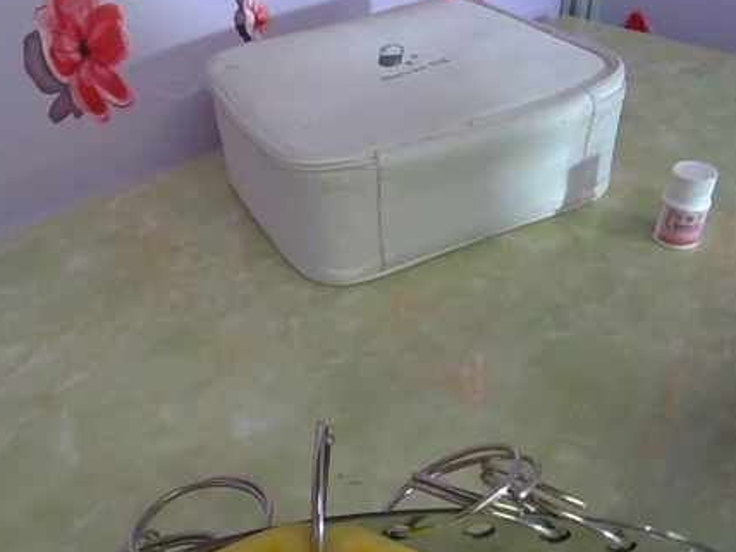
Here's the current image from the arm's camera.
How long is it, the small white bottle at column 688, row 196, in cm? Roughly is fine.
Approximately 6 cm
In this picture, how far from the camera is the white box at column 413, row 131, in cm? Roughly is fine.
Approximately 41 cm
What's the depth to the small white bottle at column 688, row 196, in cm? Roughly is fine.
Approximately 41 cm
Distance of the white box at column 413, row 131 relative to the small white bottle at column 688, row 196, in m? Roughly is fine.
Approximately 0.17 m
